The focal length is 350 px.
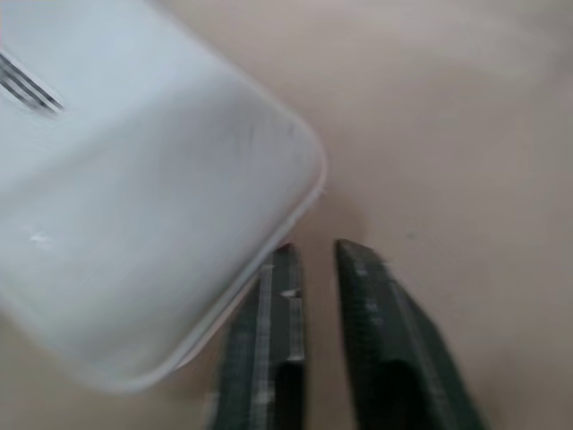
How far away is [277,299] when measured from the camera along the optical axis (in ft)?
0.232

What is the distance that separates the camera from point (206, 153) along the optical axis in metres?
0.100

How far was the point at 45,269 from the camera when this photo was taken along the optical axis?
8.2cm

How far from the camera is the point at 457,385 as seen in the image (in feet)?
0.195

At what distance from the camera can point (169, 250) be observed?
0.289 ft

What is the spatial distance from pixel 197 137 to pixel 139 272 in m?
0.041

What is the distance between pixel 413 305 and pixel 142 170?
7.5 centimetres

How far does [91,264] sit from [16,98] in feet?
0.187

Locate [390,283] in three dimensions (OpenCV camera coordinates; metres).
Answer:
(0.023, 0.015, 0.075)

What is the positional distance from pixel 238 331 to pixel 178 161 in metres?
0.053

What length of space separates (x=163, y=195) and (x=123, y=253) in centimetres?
1.8

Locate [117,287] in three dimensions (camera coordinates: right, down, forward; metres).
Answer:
(-0.038, 0.017, 0.082)

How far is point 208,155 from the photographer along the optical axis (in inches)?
3.94

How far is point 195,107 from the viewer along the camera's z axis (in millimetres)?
105

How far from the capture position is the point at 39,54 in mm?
106

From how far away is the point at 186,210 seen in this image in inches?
3.67

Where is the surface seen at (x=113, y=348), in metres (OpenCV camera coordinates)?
(-0.037, 0.029, 0.076)

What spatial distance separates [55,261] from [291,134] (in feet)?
0.232
